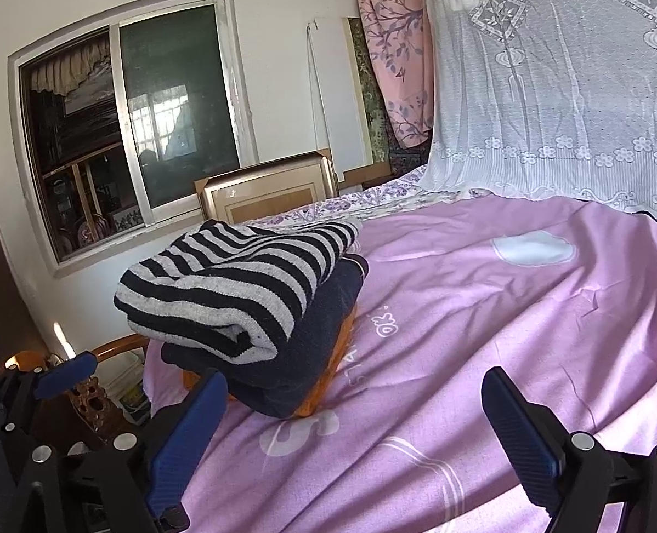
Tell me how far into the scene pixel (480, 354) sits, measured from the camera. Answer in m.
0.301 m
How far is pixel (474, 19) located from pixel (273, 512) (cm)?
113.3 cm
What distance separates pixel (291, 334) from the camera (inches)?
11.1 in
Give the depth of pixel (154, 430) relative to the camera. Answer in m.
0.074 m
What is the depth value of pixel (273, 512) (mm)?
196 mm
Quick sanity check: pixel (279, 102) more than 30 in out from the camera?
yes
